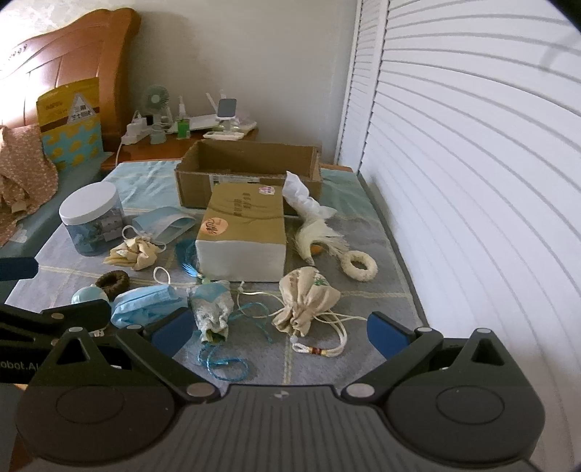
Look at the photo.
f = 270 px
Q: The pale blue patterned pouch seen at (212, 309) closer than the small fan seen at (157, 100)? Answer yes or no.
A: Yes.
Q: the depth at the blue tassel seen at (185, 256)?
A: Roughly 331 millimetres.
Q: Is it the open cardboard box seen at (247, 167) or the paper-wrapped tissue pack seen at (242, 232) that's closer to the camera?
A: Pretty sure it's the paper-wrapped tissue pack.
